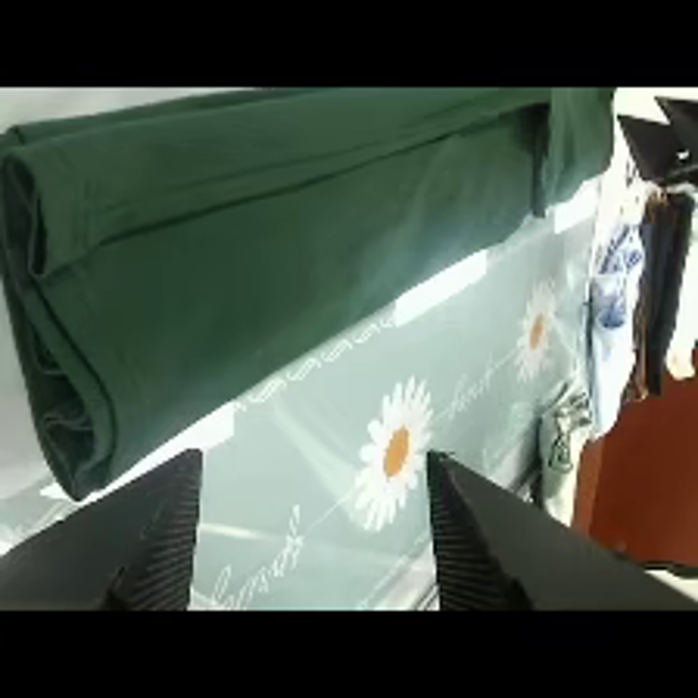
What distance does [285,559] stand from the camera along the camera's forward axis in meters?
0.465

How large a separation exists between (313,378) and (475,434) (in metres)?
0.316

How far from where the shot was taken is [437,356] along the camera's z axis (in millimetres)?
598

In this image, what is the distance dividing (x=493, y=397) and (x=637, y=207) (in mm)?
533

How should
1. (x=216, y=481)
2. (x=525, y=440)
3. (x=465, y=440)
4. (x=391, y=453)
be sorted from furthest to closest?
(x=525, y=440)
(x=465, y=440)
(x=391, y=453)
(x=216, y=481)

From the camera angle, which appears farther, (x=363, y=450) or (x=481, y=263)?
(x=481, y=263)

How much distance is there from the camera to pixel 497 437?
2.542 feet

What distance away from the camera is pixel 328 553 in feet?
1.678

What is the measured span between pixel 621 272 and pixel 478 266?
1.398ft

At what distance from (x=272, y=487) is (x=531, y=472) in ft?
1.803

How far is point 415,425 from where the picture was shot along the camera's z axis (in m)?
0.591

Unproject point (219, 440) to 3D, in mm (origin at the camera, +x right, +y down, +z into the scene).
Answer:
(-54, 41, 382)

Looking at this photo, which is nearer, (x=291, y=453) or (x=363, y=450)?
(x=291, y=453)

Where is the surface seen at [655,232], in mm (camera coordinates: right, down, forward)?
(531, -208, 1199)

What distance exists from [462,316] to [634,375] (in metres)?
0.789

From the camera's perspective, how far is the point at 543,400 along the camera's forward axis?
0.902m

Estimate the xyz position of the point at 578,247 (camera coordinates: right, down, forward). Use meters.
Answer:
(0.299, -0.134, 0.882)

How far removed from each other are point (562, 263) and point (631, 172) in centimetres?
28.1

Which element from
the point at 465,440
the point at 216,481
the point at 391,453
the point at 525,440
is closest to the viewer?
the point at 216,481

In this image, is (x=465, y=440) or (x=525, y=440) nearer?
(x=465, y=440)

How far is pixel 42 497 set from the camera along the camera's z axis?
0.293m

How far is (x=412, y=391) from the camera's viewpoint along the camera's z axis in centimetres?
57.2

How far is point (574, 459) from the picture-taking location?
88.5 cm
